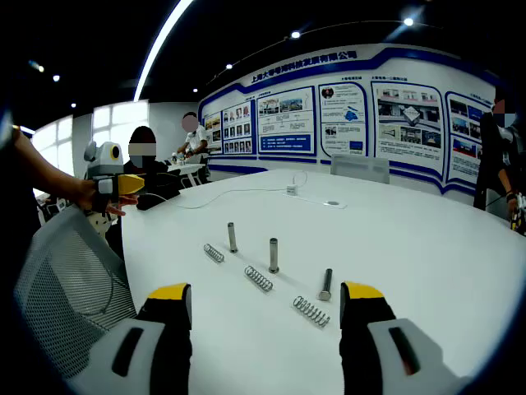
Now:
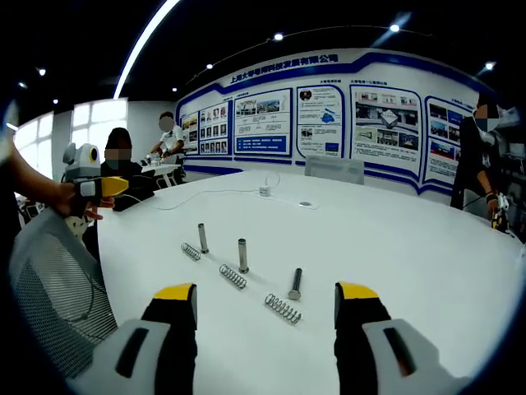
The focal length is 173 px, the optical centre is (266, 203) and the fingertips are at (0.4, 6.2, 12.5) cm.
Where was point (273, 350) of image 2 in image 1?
[299, 354]
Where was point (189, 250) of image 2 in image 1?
[211, 252]
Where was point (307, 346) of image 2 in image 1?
[334, 350]
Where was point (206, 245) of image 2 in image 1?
[235, 245]
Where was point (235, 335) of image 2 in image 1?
[260, 338]
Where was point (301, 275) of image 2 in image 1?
[332, 276]
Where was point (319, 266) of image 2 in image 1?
[348, 266]
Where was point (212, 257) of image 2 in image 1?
[241, 257]
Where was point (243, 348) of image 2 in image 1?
[268, 351]
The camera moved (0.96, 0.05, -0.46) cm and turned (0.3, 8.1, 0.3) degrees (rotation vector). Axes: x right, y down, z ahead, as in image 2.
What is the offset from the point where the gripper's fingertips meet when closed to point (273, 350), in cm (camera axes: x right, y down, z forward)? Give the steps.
In image 1: (299, 354)
Lens distortion: too large to triangulate
Estimated depth ≈ 13.2 cm
Right of the camera ≈ 0.8 cm
Down from the camera ≈ 15.4 cm
From the fingertips = (right, down, depth) - fingertips = (0.8, 15.4, 13.2) - (0.4, 6.2, 12.5) = (0.4, 9.2, 0.7) cm
If I closed now, would that point be between the fingertips? no
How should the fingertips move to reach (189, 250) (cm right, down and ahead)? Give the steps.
In image 1: (211, 252)
Lens distortion: small
With the camera's turn undone = (211, 252) rotated by (-0.3, -8.1, -0.3) degrees = (183, 256)
Disparity in x = 183 - 189 = -6 px, too small to triangulate
Estimated depth ≈ 29.4 cm
Right of the camera ≈ -14.4 cm
Down from the camera ≈ 8.8 cm
From the fingertips = (right, down, depth) - fingertips = (-14.4, 8.8, 29.4) - (0.4, 6.2, 12.5) = (-14.8, 2.6, 16.9) cm
If I closed now, would that point be between the fingertips? no
